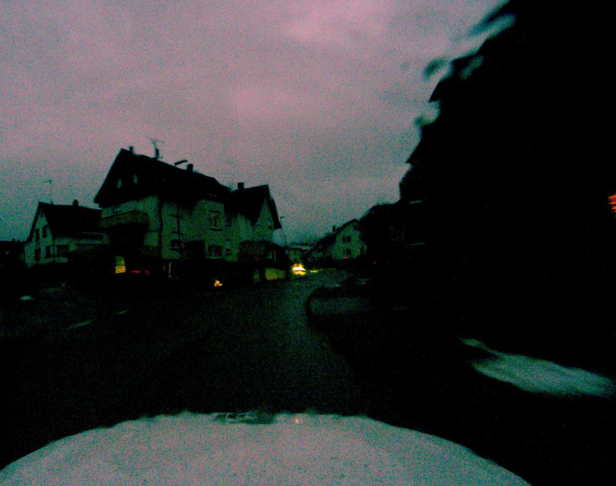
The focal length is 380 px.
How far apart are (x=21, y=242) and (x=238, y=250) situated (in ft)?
129

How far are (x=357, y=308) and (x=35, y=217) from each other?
162 feet

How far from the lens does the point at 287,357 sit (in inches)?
259

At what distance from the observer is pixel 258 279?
1523 inches

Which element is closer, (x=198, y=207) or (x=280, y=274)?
(x=198, y=207)

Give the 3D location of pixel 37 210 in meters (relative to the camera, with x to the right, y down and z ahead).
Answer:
(-34.69, -4.32, 44.84)

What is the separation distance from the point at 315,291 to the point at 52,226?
1541 inches

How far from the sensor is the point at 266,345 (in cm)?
746

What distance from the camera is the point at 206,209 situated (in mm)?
32831

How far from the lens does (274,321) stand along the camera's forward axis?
1071 cm

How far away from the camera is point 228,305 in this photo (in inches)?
568

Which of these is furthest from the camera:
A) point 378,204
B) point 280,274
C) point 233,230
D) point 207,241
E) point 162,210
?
point 280,274

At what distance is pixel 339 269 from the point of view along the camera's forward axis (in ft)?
241

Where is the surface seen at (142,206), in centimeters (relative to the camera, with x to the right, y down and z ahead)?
(-1379, -306, 3044)

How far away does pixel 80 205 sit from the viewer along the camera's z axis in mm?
49219

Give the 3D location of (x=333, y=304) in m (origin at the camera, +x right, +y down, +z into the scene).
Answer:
(0.85, 2.22, 14.30)

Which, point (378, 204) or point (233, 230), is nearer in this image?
point (233, 230)

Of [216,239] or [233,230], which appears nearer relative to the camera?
[216,239]

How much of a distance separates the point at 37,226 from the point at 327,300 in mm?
46037

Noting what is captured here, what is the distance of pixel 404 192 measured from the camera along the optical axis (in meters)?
26.6

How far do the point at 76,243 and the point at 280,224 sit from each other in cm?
2866

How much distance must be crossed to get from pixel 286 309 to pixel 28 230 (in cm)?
4798

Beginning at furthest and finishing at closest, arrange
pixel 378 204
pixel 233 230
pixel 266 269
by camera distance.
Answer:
1. pixel 378 204
2. pixel 266 269
3. pixel 233 230
